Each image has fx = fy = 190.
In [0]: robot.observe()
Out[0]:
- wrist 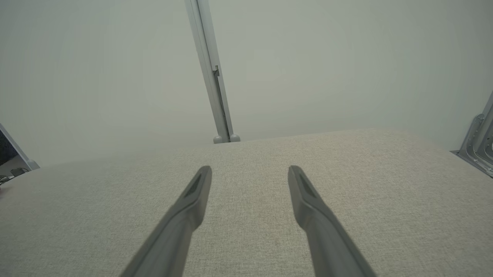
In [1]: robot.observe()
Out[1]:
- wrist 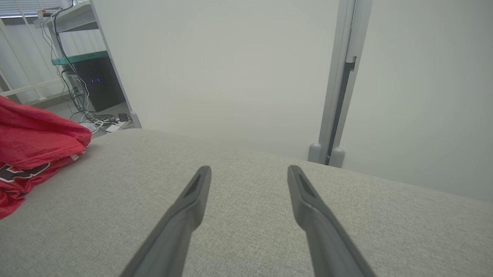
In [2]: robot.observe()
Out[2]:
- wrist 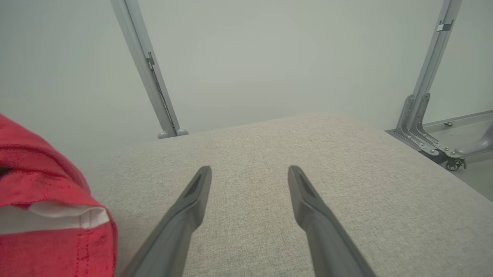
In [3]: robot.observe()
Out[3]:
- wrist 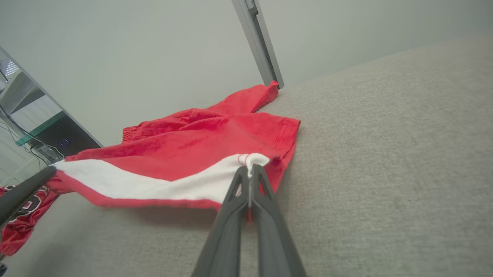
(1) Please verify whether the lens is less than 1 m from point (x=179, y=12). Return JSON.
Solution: {"answer": true}
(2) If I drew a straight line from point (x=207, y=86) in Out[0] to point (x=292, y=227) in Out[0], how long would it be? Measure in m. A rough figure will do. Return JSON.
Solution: {"answer_m": 0.61}
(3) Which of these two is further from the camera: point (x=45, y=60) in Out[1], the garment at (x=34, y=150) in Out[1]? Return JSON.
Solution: {"answer": "point (x=45, y=60) in Out[1]"}
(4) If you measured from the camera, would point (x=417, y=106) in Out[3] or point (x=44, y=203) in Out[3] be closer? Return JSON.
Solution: {"answer": "point (x=417, y=106) in Out[3]"}
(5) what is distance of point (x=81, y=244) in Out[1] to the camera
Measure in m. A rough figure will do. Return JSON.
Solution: {"answer_m": 0.21}
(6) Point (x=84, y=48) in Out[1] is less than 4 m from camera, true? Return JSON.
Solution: {"answer": true}
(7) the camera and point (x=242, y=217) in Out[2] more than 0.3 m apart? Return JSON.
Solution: {"answer": false}
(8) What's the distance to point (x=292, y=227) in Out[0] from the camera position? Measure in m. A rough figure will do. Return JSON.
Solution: {"answer_m": 0.22}
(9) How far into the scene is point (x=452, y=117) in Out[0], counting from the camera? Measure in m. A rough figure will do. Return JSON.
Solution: {"answer_m": 0.68}
